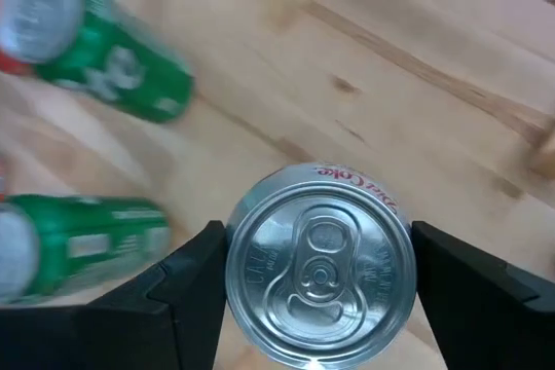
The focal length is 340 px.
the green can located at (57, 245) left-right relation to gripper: Left.
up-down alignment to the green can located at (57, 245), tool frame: Down: 4.0 cm.
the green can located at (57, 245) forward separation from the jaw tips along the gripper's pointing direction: 6.1 cm.
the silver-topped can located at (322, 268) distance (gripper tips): 1.5 cm.
